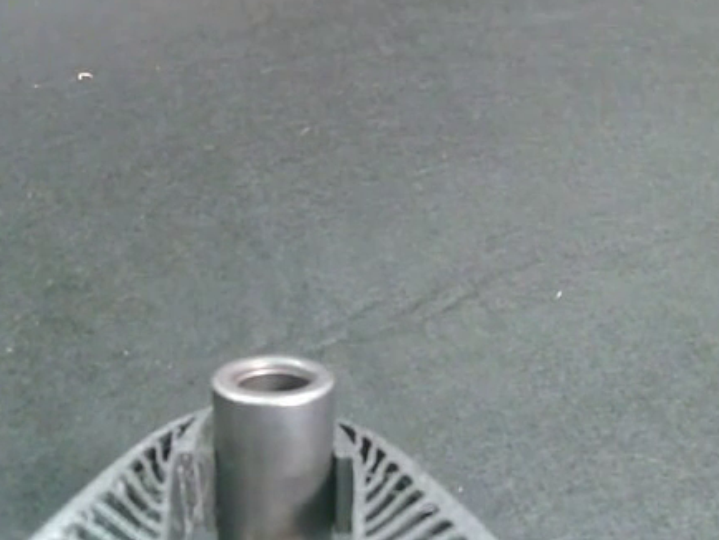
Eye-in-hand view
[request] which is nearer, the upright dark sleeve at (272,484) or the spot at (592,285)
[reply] upright dark sleeve at (272,484)
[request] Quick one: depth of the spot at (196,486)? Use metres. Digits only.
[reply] 0.114
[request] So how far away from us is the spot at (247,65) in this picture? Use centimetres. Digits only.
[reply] 29.4
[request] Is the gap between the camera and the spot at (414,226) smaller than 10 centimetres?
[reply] Nope.
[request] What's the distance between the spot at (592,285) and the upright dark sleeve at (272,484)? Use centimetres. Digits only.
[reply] 15.8
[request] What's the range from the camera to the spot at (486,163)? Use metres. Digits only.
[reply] 0.274
